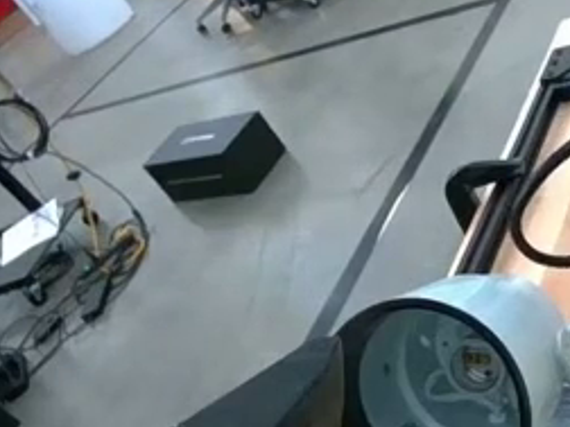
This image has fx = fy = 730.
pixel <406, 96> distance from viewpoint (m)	2.83
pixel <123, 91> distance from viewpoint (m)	4.73
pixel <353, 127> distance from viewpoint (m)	2.87
